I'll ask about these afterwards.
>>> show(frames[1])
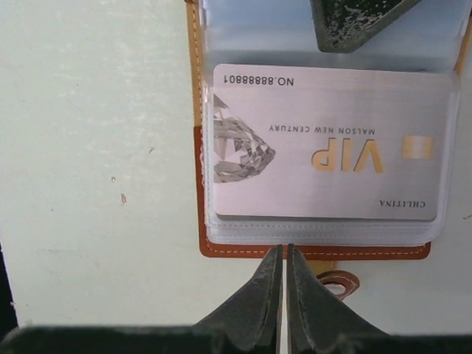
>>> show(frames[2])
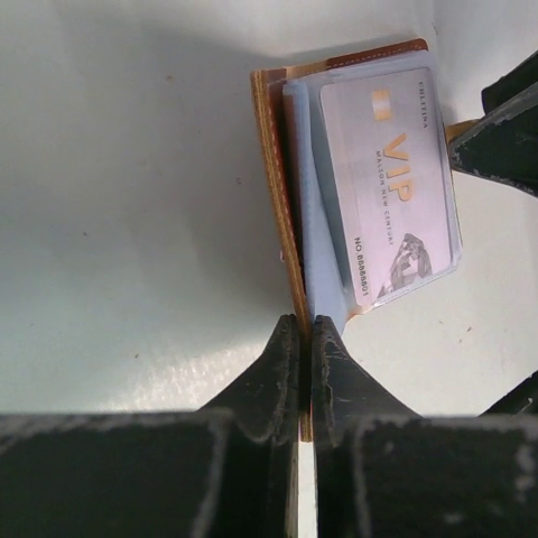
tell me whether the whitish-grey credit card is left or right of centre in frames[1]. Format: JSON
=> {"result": "right"}
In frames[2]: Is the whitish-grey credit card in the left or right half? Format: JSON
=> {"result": "right"}
